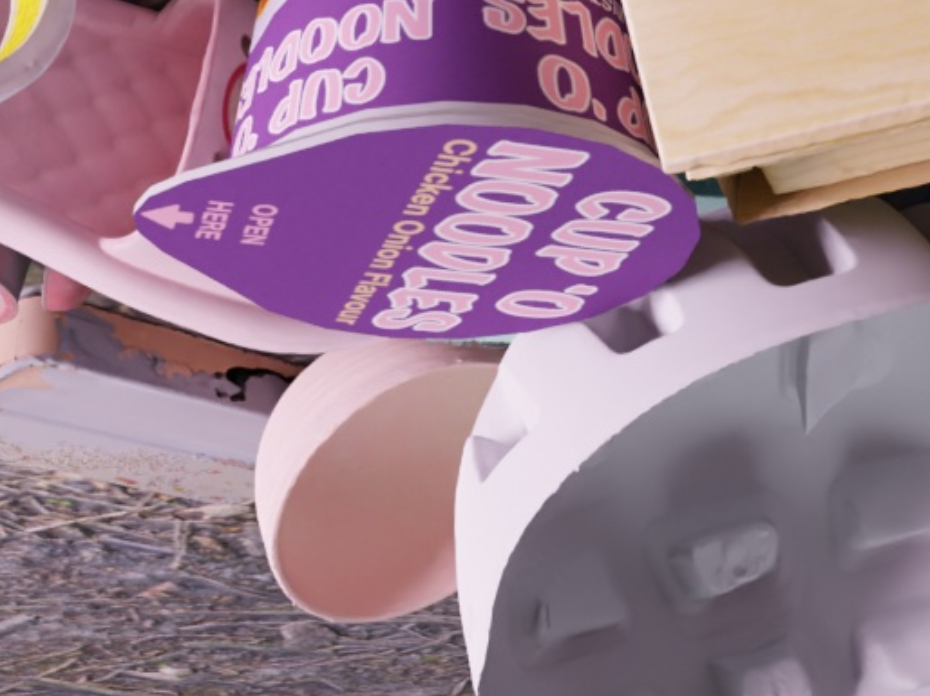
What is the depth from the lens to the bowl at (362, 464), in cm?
76.4
